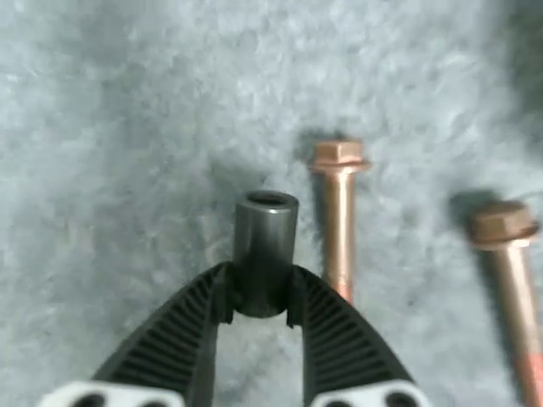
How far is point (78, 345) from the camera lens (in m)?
0.173

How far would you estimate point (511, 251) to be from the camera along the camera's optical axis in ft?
0.372

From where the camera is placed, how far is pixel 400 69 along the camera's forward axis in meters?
0.121

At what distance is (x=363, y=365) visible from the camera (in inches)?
3.28

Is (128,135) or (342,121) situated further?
(128,135)

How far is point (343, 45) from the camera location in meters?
0.124

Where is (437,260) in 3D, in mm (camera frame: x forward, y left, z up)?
(128, -52, -19)

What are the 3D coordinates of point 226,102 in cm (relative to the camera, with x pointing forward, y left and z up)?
(13.7, 2.0, 3.6)

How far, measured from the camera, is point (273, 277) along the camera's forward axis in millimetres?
119

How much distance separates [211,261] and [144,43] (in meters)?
0.085

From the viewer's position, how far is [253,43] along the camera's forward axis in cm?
13.1

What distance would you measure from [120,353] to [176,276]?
7.1 cm

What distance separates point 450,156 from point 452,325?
2.24 inches

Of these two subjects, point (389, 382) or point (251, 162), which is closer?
point (389, 382)

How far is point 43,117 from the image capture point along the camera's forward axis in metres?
0.158

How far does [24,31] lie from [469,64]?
16.8 centimetres

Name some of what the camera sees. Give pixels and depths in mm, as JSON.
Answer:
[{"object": "bolt", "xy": [338, 212], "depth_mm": 125}, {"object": "sleeve", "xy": [265, 229], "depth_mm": 113}]

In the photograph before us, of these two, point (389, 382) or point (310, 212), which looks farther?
point (310, 212)
